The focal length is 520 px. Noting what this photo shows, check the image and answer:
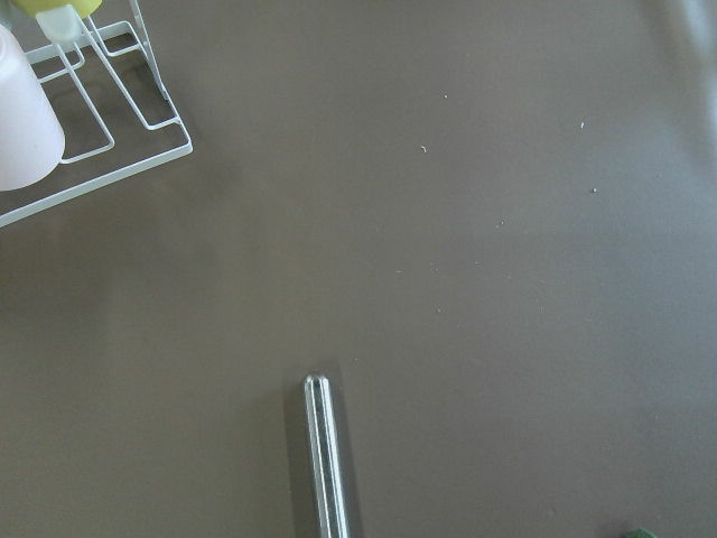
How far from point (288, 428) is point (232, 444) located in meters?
0.044

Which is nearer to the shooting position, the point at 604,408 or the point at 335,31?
the point at 604,408

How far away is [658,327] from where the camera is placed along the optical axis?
494 mm

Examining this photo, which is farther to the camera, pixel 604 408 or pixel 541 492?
pixel 604 408

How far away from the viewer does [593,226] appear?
51.0cm

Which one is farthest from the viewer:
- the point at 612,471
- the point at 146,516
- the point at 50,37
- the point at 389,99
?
the point at 389,99

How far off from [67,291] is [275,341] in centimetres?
16.5

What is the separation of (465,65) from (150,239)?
1.148 ft

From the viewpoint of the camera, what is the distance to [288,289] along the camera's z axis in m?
0.439

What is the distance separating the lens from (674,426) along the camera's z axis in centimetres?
47.1

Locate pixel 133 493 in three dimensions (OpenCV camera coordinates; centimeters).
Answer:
(-16.4, 16.2, 38.0)

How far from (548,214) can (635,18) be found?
283 mm

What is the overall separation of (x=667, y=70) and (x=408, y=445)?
1.645 feet

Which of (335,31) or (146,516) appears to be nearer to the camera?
(146,516)

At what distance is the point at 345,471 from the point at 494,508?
12.7 centimetres

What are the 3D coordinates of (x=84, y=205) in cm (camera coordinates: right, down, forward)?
(-22.5, -5.4, 42.6)

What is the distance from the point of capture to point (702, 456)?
0.469m

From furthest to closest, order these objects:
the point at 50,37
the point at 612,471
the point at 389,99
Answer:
the point at 389,99, the point at 612,471, the point at 50,37

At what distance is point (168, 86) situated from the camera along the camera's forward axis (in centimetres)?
46.6

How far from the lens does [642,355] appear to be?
48.3 cm

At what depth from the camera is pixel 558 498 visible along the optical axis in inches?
17.14

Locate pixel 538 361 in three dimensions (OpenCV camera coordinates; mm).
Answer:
(159, 79, 463)

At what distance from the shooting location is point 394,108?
1.651ft
